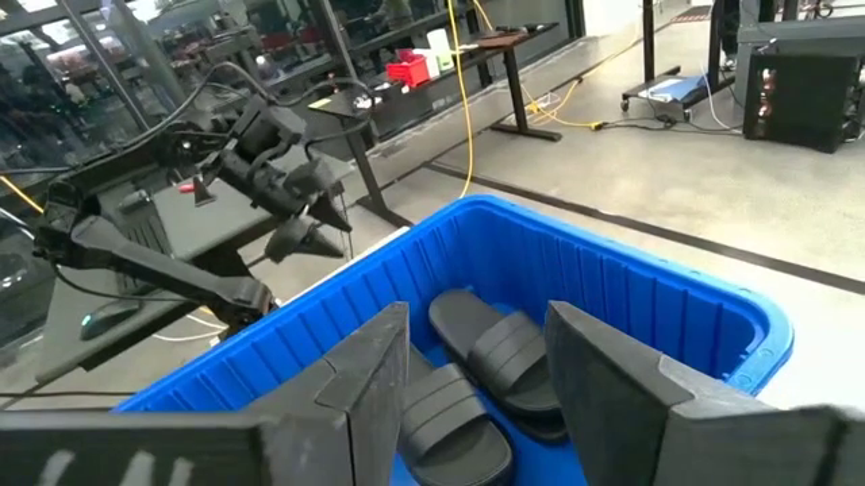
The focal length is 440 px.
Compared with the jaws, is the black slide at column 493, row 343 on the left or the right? Right.
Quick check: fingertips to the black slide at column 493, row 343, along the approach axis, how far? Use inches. Roughly 14.3 inches.
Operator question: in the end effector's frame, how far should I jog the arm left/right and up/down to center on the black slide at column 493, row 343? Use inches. 2.1 inches to the right and 9.7 inches down.
